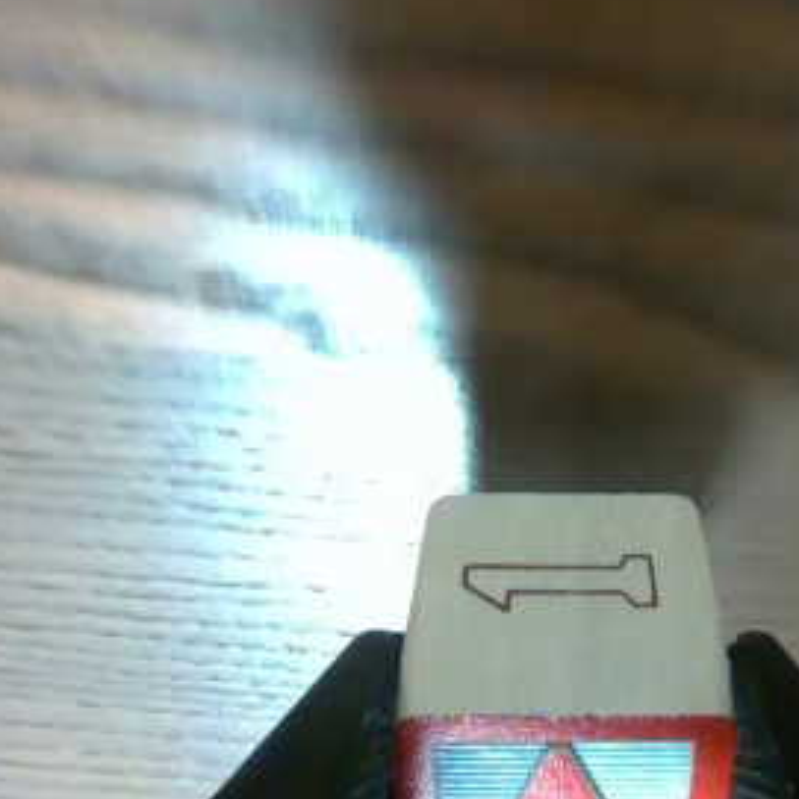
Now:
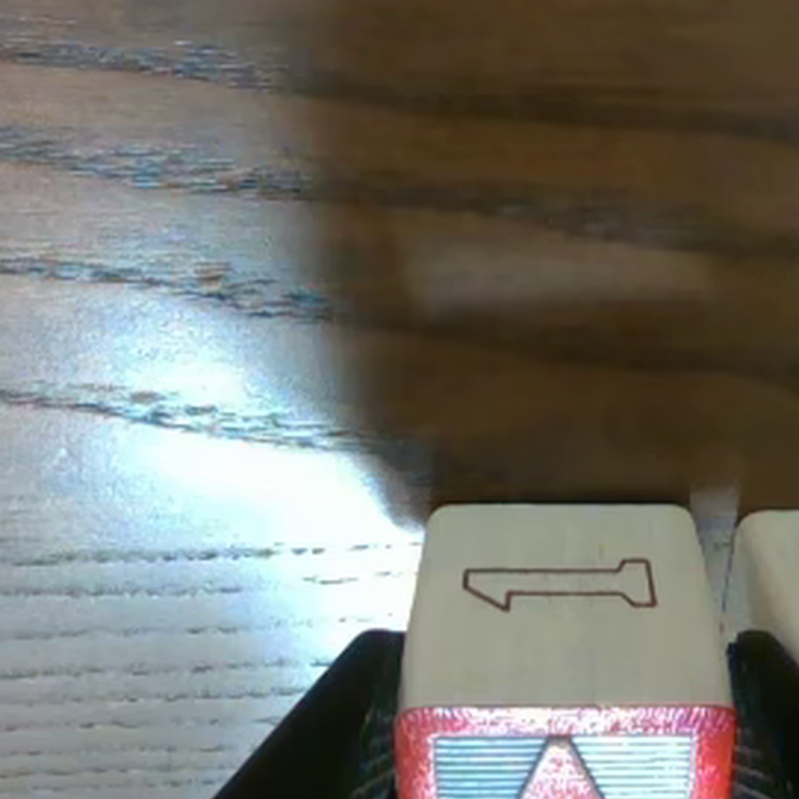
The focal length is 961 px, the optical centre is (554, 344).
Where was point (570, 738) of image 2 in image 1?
moved
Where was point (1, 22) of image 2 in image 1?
out of view
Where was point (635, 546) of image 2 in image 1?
moved
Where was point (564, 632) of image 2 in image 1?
moved
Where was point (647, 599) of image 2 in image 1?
moved
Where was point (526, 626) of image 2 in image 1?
moved
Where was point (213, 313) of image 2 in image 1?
out of view
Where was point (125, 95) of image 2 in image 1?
out of view
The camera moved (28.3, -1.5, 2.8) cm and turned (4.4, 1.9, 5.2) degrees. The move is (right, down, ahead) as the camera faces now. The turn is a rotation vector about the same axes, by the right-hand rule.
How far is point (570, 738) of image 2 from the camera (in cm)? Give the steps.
Match in image 1: it moved, so can't triangulate
Depth by eye ~ 8.0 cm
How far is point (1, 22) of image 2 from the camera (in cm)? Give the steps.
Match in image 1: out of view, so can't triangulate
Depth by eye ~ 8.4 cm
